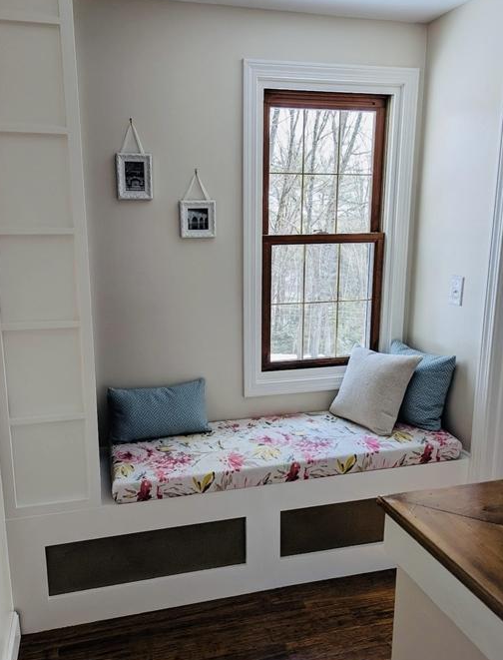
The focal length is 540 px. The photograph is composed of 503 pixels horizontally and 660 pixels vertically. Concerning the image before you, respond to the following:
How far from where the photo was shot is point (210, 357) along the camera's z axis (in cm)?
267

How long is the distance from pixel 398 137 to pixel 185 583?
2.30m

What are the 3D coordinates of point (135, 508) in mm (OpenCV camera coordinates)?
(-447, 687, 2065)

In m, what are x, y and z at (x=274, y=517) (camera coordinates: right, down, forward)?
(0.10, 0.78, 2.25)

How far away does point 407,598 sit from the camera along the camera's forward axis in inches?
46.1

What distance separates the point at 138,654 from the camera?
6.38 feet

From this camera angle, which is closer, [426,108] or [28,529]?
[28,529]

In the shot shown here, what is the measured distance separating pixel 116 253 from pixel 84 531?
118cm

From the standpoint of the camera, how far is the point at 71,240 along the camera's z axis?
186cm

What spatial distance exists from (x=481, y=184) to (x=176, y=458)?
1.75 m

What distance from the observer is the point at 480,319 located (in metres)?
2.39

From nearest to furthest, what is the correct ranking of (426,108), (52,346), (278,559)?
(52,346)
(278,559)
(426,108)

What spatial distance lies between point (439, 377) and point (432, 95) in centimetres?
137

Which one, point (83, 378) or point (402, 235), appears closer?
point (83, 378)

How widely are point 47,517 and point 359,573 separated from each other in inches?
53.8

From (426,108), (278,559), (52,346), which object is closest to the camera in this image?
(52,346)

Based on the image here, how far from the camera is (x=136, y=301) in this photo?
98.5 inches

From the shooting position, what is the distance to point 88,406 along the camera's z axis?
196 cm

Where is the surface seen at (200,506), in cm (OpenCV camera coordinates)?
(-20, 70, 214)

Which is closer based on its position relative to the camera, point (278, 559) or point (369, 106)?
point (278, 559)

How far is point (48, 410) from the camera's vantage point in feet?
6.33

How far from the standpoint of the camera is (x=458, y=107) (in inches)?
98.6

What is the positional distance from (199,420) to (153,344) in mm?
419
